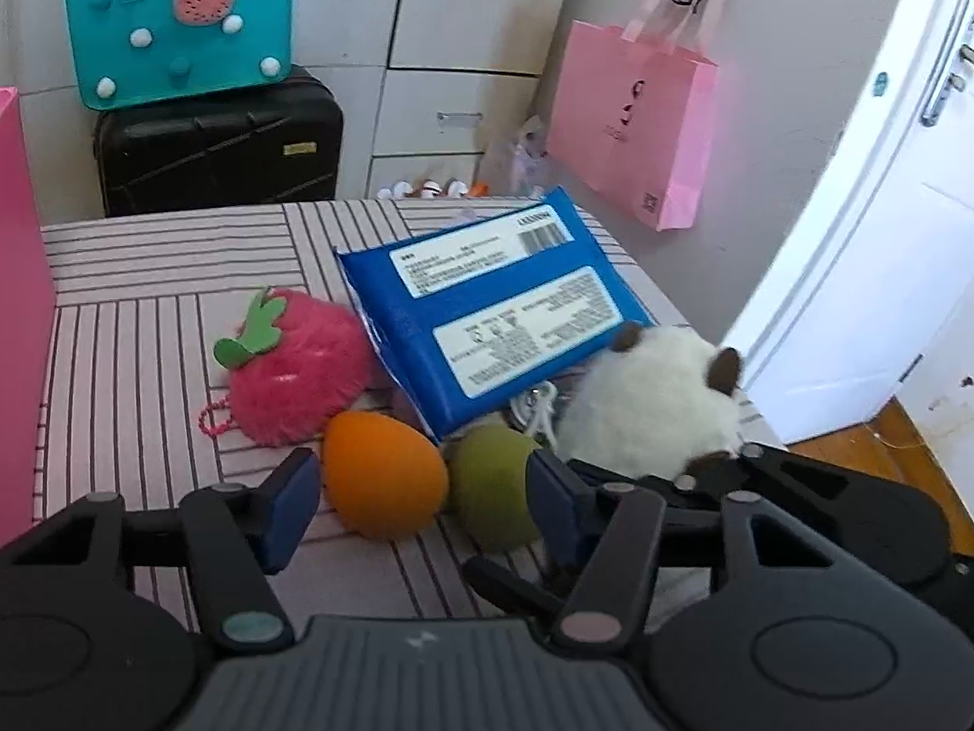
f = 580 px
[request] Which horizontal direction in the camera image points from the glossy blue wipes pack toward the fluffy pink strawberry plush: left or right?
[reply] left
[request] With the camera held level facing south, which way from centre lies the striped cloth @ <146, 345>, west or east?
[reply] east
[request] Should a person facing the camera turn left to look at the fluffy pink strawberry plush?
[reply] no
